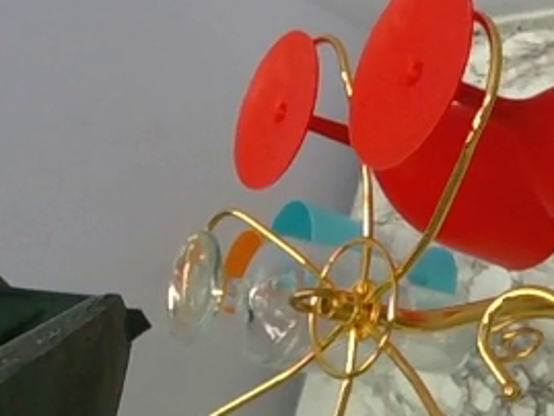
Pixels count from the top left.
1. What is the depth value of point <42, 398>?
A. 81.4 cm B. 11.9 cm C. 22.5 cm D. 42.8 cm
B
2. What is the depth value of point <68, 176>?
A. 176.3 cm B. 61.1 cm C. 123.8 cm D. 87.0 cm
D
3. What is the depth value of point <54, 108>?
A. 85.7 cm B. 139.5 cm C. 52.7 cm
A
